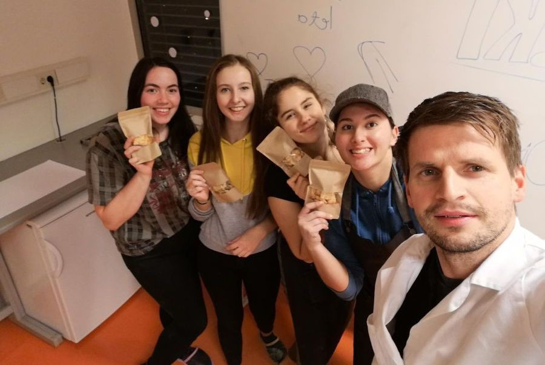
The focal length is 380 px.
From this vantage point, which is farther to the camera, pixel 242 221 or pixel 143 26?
pixel 143 26

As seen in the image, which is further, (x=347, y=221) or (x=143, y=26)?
(x=143, y=26)

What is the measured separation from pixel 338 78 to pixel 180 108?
704 millimetres

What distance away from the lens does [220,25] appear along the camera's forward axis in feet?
6.41

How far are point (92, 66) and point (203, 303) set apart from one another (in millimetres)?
1546

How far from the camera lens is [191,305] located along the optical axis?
1.56m

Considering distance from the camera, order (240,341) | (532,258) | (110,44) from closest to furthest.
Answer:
(532,258)
(240,341)
(110,44)

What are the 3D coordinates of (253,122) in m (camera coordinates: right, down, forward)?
(-0.07, -0.22, 1.42)

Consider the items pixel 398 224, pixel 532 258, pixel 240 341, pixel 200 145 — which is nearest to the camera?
pixel 532 258

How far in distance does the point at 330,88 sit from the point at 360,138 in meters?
0.68

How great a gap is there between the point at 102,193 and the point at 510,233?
1.18 metres

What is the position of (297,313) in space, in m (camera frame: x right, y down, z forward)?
(0.10, 0.53, 1.55)

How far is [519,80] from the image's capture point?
133 cm

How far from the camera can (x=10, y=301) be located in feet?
6.63

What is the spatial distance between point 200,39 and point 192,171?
106cm

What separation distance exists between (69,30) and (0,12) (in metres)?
0.35

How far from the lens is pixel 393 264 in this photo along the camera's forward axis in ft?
3.29

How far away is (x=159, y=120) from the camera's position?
4.48 feet

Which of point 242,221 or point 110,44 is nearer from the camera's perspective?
point 242,221

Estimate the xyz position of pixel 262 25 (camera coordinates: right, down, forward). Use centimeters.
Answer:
(-5, -74, 180)

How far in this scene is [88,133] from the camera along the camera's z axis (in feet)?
7.32

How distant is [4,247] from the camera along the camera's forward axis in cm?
185

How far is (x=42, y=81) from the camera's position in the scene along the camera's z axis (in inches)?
78.4
